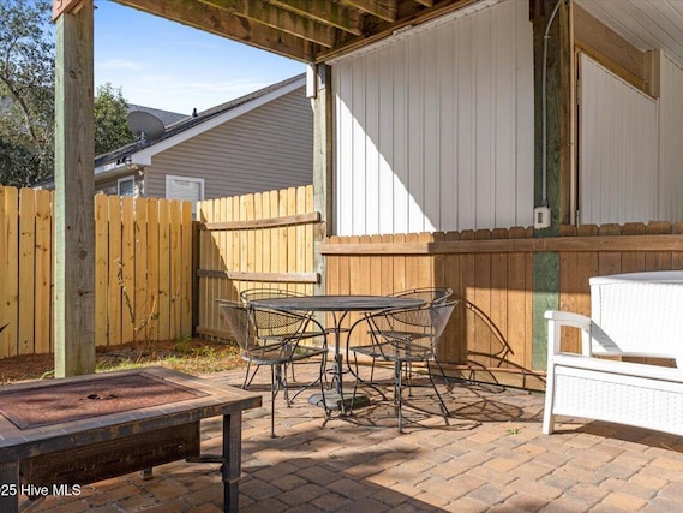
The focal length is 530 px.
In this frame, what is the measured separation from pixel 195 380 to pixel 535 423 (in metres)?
2.16

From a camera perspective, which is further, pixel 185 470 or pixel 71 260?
pixel 71 260

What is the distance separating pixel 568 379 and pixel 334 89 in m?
3.95

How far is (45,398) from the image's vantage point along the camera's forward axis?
6.60 feet

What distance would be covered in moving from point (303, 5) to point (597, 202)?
3122 mm

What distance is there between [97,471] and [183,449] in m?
0.33

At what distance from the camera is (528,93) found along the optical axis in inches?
165

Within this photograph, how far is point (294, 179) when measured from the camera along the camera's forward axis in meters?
11.3

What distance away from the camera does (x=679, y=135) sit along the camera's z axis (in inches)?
250

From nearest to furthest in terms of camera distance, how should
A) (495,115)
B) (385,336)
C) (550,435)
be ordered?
(550,435), (385,336), (495,115)

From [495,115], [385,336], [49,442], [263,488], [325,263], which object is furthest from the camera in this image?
[325,263]

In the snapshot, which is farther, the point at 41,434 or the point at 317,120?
the point at 317,120

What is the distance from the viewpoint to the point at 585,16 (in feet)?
14.7

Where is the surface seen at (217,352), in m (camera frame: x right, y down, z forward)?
(-1.35, 1.05, 5.88)

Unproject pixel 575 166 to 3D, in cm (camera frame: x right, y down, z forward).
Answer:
(181, -70, 409)

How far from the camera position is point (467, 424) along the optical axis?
3301 millimetres

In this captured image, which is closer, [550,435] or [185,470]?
[185,470]

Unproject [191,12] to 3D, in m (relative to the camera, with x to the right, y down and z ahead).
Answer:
(-1.28, -2.08, 4.59)

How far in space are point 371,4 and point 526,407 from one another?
3.54m

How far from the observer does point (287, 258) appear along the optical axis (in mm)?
5857

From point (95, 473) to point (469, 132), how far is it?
382 cm

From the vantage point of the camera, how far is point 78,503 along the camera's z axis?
2266mm

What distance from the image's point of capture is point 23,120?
15325 millimetres
